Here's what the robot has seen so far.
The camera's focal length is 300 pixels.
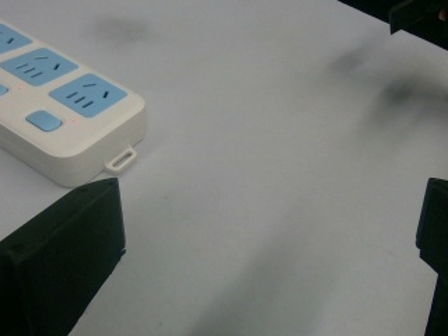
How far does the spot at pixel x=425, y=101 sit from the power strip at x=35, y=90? 377 mm
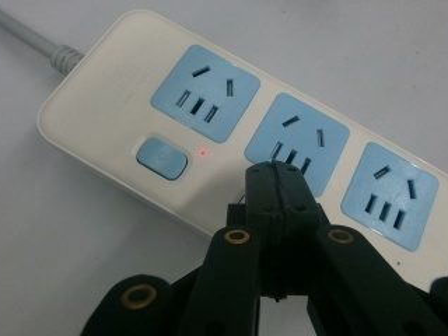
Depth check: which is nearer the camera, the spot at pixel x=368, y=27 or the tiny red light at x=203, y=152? The tiny red light at x=203, y=152
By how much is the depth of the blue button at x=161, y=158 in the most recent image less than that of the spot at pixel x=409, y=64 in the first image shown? 276 mm
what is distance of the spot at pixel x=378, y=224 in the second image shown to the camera 114 mm
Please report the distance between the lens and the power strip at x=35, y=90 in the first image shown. 191 mm
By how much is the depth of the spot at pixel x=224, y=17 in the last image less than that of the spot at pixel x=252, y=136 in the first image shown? 72 mm
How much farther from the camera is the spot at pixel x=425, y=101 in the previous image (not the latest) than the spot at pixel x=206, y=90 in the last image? 211 mm
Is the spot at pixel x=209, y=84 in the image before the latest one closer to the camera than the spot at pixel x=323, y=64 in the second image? Nope
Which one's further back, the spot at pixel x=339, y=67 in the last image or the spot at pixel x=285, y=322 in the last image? The spot at pixel x=339, y=67 in the last image
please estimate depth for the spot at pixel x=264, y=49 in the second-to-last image 342 mm
